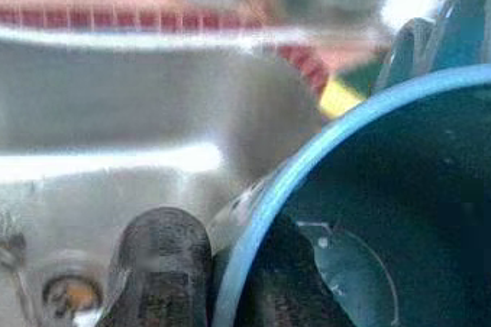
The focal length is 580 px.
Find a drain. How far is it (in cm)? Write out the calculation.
Location: (70, 295)
Edges: (60, 322), (85, 277)
Apparent span = √((85 - 60)² + (322 - 277)²) = 51 px
Real span ≈ 4.4 cm
Distance = focal length × real span / apparent span = 580 × 4.4 / 51 = 50.0 cm
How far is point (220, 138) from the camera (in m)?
0.569
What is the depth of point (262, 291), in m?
0.071
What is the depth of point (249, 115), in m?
0.540
